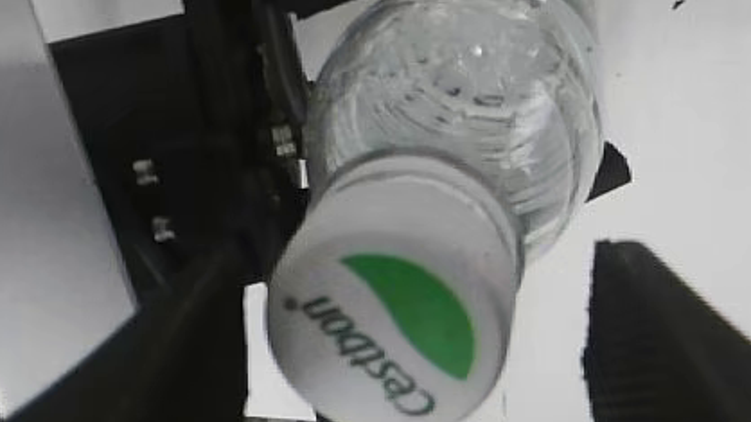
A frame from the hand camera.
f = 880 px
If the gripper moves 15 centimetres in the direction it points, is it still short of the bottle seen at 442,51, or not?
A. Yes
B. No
B.
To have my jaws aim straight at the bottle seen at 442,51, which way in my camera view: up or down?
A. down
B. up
B.
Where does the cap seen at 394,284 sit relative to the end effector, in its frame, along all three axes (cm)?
left 0.3 centimetres, up 1.0 centimetres, back 0.9 centimetres
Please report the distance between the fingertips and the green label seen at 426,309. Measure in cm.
1.2 centimetres
